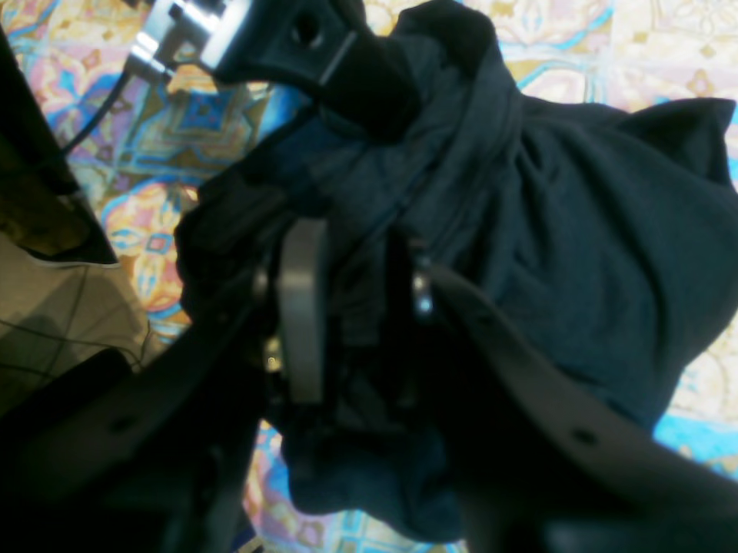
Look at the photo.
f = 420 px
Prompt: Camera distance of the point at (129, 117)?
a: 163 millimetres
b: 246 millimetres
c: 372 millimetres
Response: b

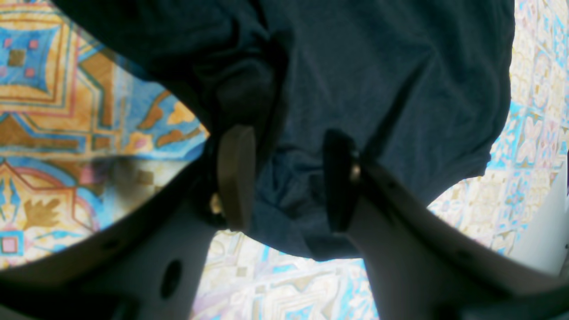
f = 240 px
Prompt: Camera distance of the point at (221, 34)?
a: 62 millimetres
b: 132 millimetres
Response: b

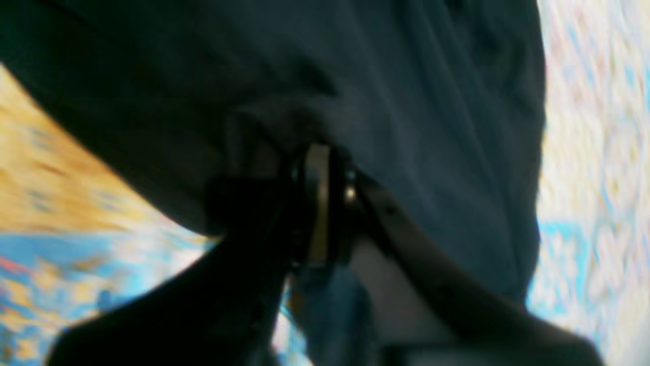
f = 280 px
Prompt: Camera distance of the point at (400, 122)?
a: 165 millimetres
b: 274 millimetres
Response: a

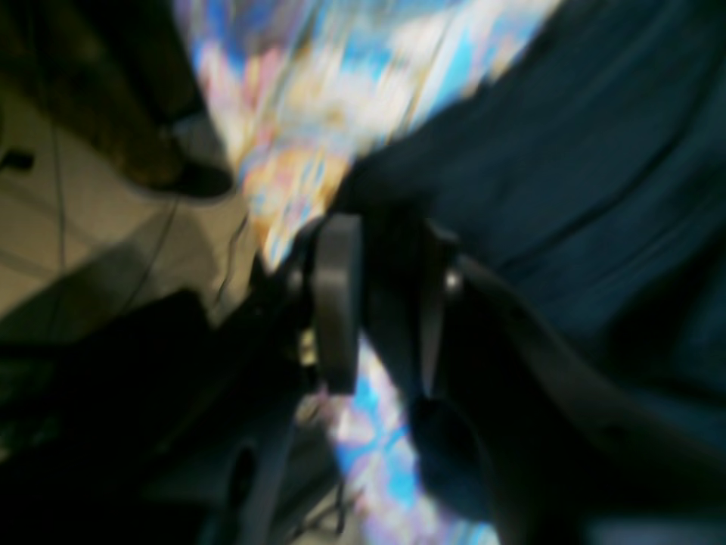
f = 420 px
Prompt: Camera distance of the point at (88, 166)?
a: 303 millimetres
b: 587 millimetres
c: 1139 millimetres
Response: c

